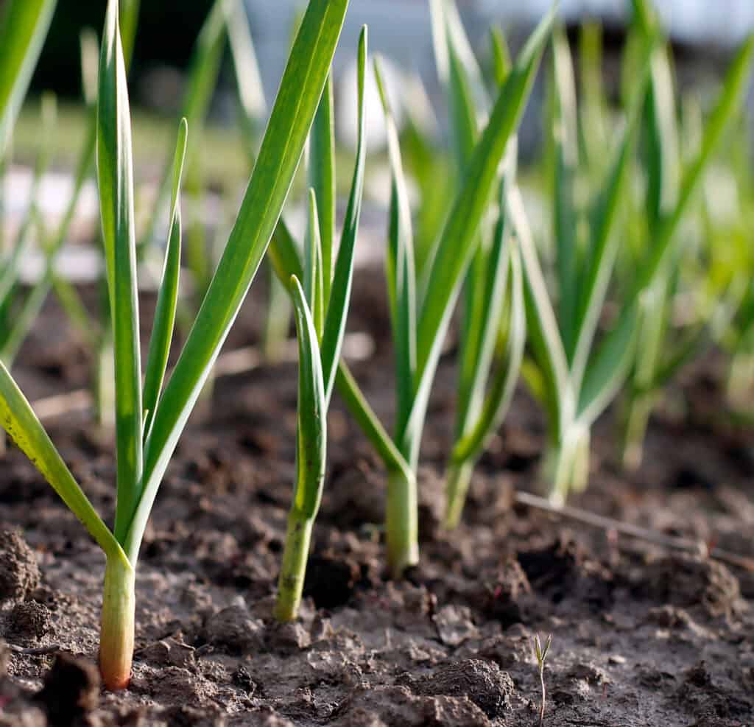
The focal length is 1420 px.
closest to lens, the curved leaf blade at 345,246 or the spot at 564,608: curved leaf blade at 345,246
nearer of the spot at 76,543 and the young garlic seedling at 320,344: young garlic seedling at 320,344
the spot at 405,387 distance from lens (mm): 491
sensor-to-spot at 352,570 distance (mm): 506
